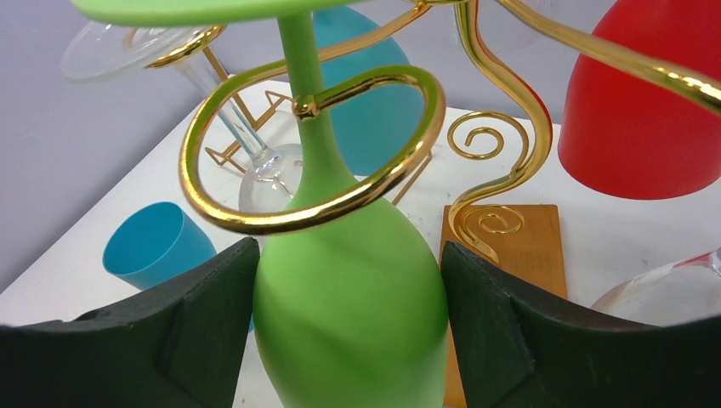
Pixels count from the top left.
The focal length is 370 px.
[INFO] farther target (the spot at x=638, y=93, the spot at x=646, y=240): the spot at x=646, y=240
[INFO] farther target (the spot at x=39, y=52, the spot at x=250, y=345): the spot at x=39, y=52
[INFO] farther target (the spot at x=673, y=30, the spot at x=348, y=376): the spot at x=673, y=30
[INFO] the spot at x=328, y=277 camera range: 100 mm
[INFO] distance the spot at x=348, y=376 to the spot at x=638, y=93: 181 mm
